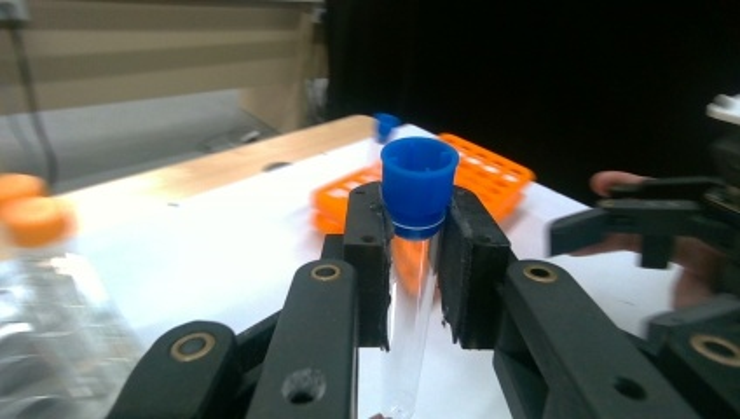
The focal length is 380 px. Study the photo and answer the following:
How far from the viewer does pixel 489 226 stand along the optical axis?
0.086m

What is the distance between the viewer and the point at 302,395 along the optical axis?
4.9 cm

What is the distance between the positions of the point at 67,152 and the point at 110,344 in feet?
6.209

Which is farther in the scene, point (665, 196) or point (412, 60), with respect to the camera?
point (412, 60)

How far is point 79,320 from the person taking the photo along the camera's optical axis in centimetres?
17.0

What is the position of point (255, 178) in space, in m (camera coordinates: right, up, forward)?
(-0.127, 0.034, 0.424)

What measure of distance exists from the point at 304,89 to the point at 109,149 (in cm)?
91.9

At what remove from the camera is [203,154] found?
1757mm

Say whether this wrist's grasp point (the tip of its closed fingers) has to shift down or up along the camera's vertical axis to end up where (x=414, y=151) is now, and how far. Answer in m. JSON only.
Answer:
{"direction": "up", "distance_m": 0.017}

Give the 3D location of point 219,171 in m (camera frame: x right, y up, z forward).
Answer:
(-0.183, 0.046, 0.459)

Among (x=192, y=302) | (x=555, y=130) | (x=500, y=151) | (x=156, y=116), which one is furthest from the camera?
(x=156, y=116)

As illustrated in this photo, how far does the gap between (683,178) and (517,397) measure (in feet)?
0.801

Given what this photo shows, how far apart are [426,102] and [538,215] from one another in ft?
3.089

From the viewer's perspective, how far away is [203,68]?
1.501 metres

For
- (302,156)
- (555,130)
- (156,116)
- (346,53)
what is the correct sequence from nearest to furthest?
(302,156), (555,130), (346,53), (156,116)

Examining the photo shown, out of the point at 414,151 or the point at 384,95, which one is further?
the point at 384,95

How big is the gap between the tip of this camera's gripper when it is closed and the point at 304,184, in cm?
33.1

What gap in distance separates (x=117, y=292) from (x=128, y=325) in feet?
0.113

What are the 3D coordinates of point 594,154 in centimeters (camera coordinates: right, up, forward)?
(57.3, 14.0, 95.9)

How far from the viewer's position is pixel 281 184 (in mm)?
423

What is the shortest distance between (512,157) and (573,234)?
96.8cm

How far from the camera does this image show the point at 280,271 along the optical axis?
315mm

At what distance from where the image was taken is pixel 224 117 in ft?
6.997

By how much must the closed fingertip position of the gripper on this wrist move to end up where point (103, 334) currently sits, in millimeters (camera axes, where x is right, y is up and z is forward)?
(-128, -54, 56)

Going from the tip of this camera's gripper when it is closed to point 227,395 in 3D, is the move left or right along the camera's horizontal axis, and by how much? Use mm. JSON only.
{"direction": "left", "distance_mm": 30}

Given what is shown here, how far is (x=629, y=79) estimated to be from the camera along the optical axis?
860 millimetres

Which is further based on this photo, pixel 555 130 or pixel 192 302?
pixel 555 130
